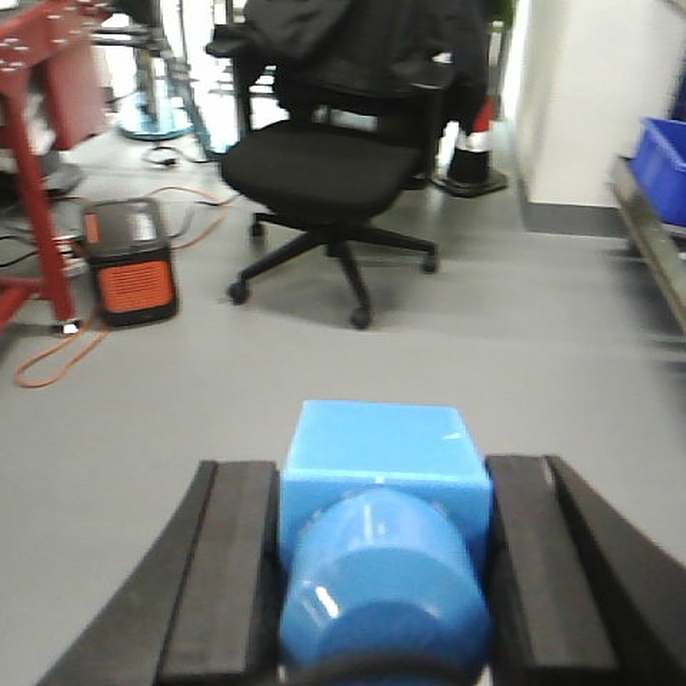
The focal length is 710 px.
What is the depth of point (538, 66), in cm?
239.7
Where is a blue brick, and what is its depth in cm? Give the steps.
Location: (380, 463)
Edges: (281, 484), (490, 489)
Size in the image = sqrt((490 - 281)^2 + (489 - 484)^2) = 209 px
Real size: about 3.0 cm
Depth = focal length * real size / size in the image = 710 * 3.0 / 209 = 10.2 cm
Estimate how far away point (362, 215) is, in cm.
177.1
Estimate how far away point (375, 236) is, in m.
2.160
